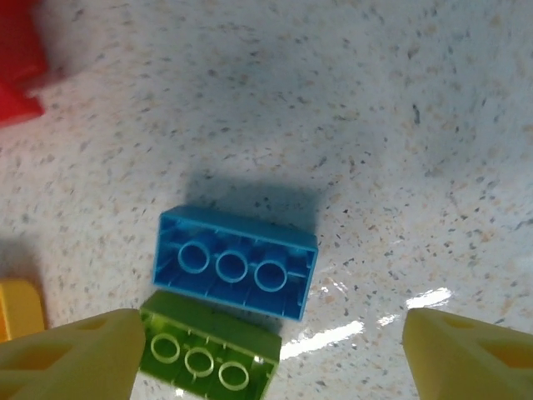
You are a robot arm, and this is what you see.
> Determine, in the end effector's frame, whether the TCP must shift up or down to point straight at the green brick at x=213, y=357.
Down.
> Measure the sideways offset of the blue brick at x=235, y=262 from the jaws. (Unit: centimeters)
1.5 cm to the left.
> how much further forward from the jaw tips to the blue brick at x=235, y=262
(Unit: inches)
1.7 in.
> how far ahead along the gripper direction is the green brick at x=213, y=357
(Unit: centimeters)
2.7 cm.
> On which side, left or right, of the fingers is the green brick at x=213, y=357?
Left.
